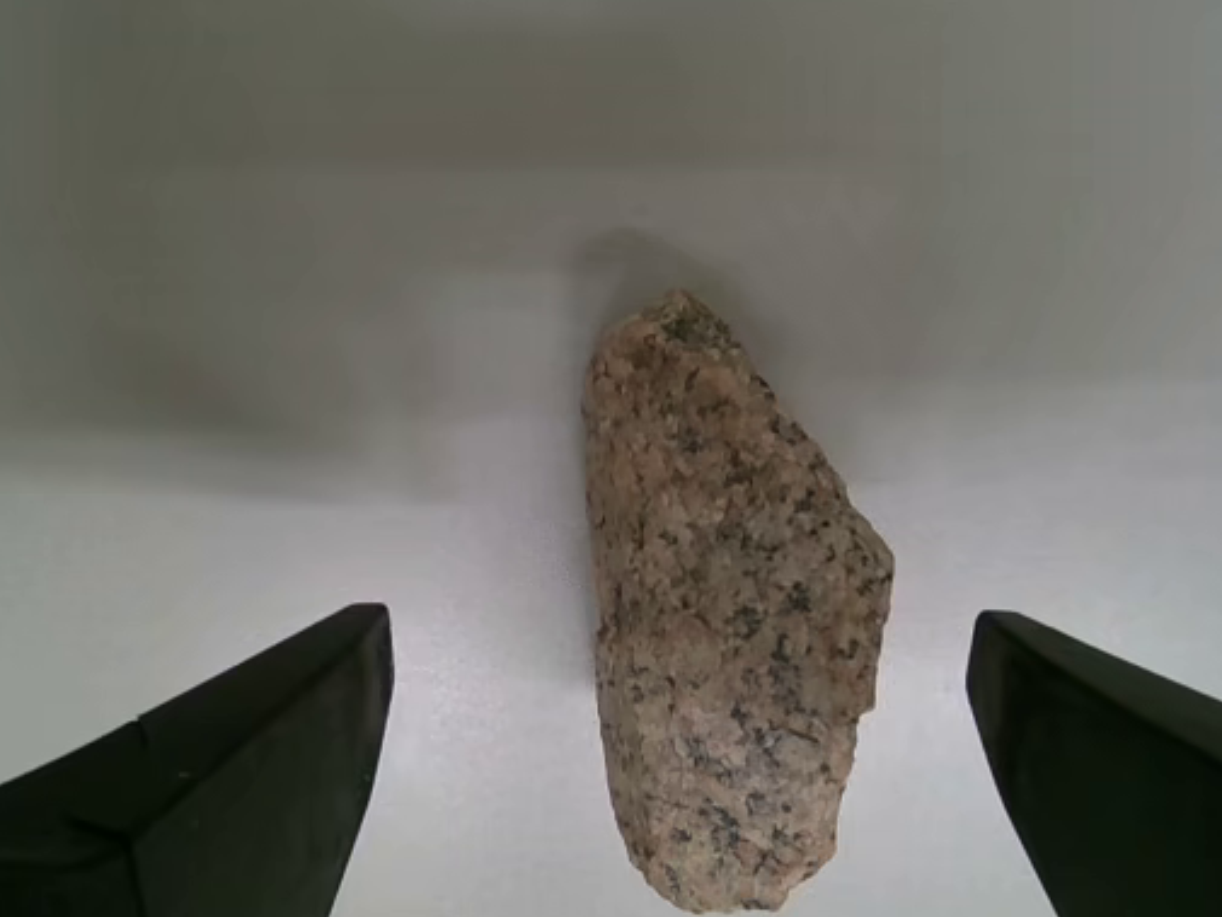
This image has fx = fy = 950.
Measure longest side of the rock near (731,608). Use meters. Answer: 0.070 meters.
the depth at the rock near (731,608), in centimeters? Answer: Its depth is about 10.8 centimeters.
